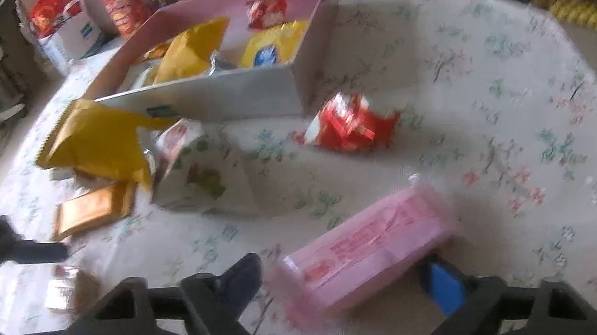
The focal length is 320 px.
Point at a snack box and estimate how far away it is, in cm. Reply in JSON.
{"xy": [280, 89], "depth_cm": 20.7}
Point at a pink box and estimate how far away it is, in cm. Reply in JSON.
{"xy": [356, 259], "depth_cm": 13.1}
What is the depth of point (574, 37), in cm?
76.9
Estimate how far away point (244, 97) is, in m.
0.215
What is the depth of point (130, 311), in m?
0.069
